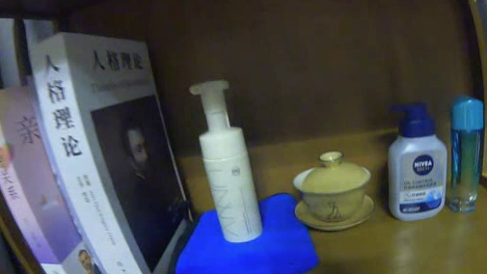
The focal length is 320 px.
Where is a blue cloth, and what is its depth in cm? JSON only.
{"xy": [243, 259], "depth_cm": 27.2}
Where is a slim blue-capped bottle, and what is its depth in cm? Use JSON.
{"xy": [465, 150], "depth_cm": 28.4}
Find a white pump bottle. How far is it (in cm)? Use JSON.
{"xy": [229, 166], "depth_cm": 28.8}
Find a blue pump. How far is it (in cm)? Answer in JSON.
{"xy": [417, 166], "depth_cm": 28.9}
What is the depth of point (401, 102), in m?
0.350
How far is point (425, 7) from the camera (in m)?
0.295
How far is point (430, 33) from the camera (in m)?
0.309
